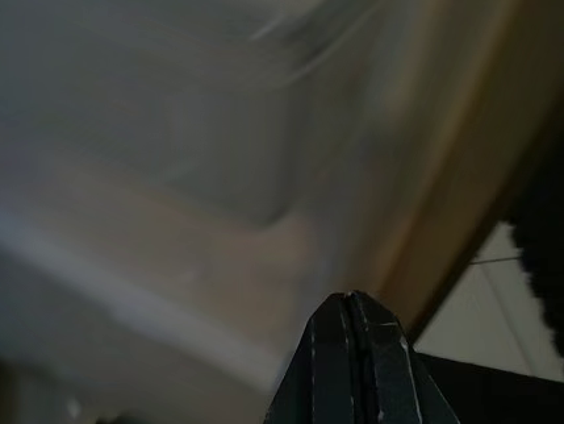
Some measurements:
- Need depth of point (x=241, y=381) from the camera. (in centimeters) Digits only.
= 44.5
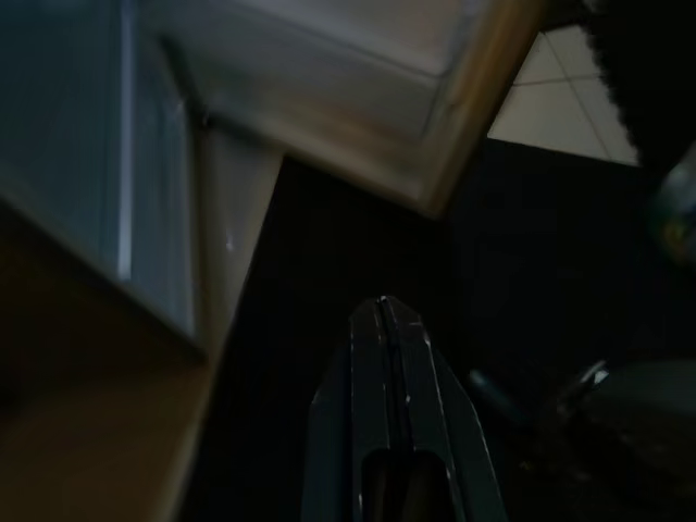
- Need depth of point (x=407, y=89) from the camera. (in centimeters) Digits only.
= 51.7
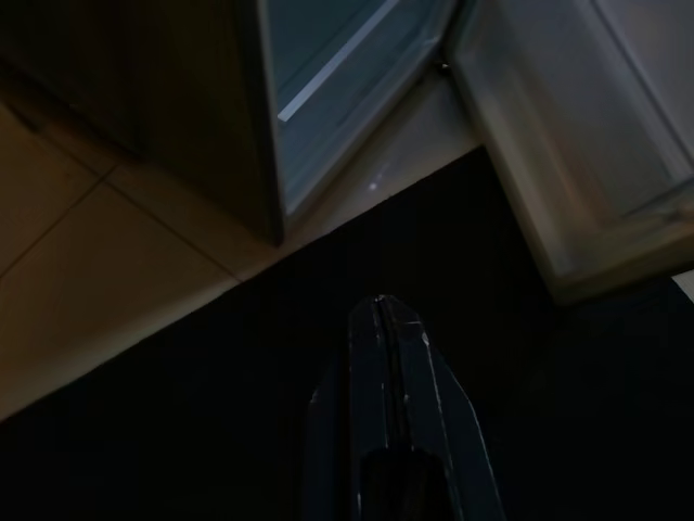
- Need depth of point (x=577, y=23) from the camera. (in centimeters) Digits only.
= 47.2
